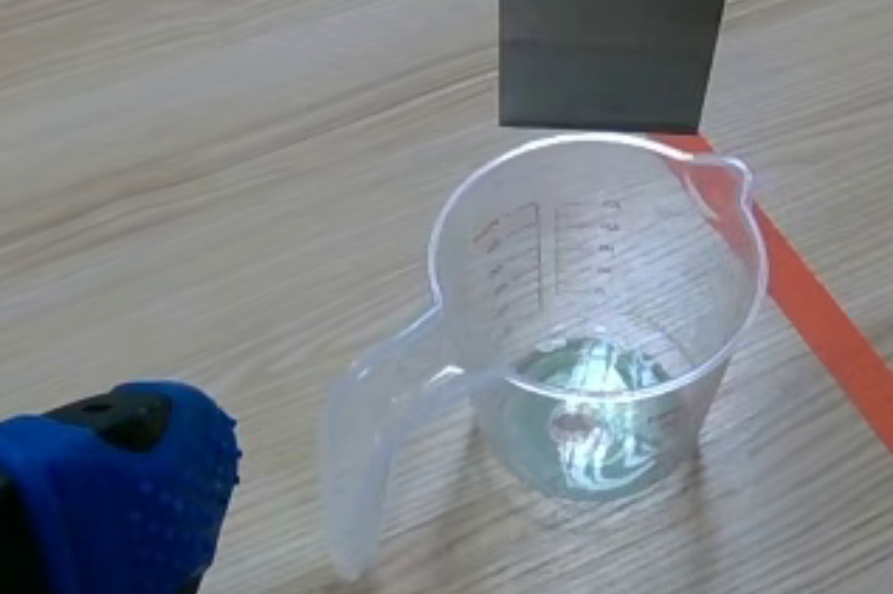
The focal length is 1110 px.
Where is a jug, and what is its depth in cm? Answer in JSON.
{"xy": [598, 257], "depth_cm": 36.5}
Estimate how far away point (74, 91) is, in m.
0.462
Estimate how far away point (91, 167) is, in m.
0.439
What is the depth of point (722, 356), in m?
0.286
